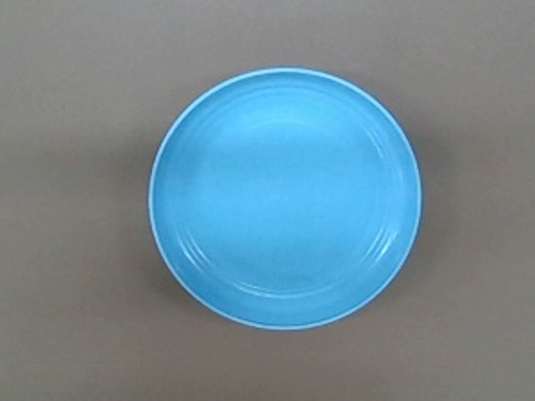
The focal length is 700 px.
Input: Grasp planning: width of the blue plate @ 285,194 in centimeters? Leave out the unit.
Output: 19.8
